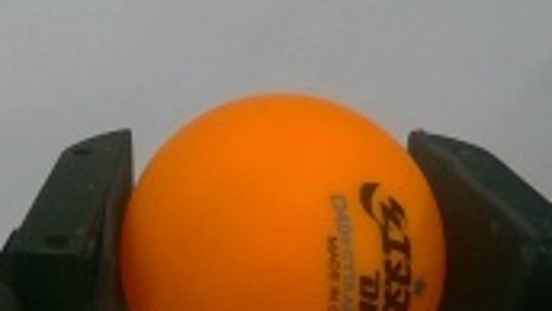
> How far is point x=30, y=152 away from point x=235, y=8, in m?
0.115
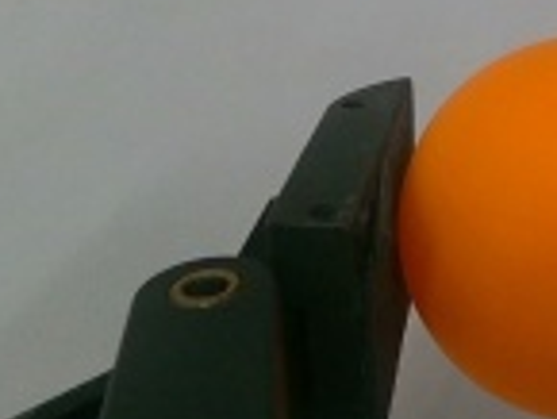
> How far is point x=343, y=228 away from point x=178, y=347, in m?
0.017
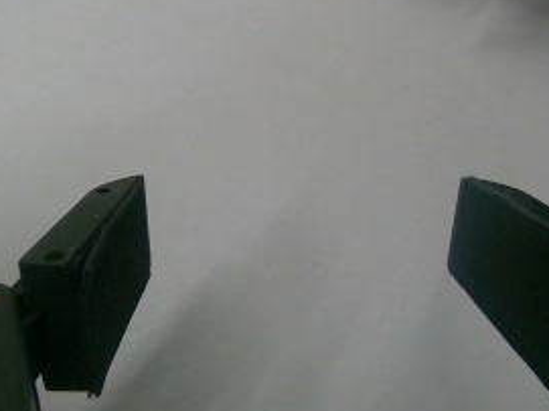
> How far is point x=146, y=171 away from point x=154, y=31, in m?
0.083
